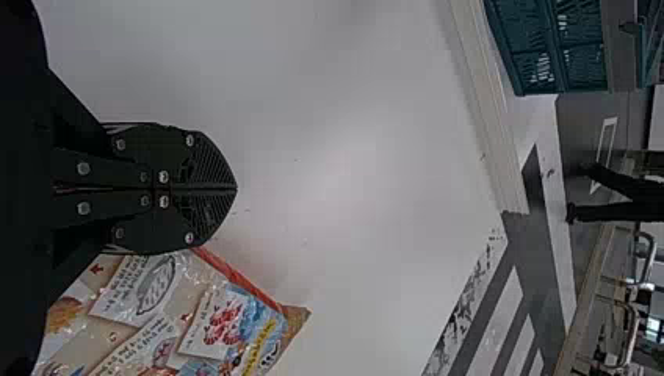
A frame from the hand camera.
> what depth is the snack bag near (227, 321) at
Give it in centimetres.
It's roughly 21.3 cm from the lens.
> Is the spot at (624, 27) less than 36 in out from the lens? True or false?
true
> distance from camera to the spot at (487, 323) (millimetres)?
The spot at (487, 323) sits about 2761 mm away.
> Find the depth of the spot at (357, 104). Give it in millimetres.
Approximately 316 mm.
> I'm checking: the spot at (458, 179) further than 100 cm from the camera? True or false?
false
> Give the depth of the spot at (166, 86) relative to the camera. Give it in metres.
Depth: 0.203 m.
